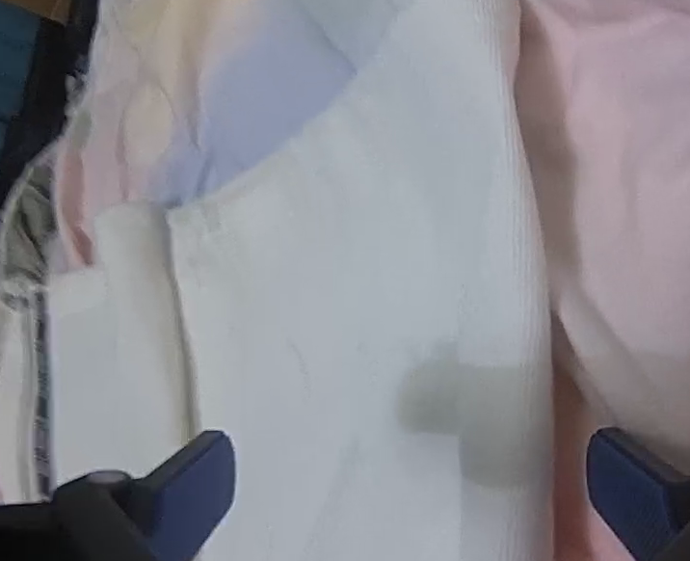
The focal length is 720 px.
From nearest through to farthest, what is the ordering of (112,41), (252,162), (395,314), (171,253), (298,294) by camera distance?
(395,314) < (298,294) < (252,162) < (171,253) < (112,41)

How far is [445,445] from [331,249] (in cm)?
9.6

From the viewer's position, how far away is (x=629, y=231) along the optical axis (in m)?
0.17

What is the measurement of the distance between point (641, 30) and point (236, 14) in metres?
0.25

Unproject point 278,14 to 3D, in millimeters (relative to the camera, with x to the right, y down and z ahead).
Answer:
(-34, -131, 340)

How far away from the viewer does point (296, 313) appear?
0.29 metres

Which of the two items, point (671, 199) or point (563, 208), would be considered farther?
point (563, 208)

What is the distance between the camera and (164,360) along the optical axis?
377 millimetres

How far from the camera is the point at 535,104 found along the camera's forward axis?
7.99 inches

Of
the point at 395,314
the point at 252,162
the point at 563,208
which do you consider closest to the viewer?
the point at 563,208

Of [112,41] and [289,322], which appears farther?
[112,41]

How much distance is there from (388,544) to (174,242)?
0.791 feet

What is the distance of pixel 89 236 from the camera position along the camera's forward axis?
517 mm

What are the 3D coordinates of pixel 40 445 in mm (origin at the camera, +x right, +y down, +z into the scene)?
(-198, 105, 429)

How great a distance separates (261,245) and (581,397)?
17.9cm

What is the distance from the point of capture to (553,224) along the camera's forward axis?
0.629ft

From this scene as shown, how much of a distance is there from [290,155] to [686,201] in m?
0.19

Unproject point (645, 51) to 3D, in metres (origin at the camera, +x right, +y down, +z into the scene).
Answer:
(0.076, -0.059, 0.168)

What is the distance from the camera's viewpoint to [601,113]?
0.593 ft

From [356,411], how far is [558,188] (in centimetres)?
10.6

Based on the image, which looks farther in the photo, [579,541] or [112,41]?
[112,41]

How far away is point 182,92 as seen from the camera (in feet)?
1.30

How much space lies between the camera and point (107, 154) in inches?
20.55
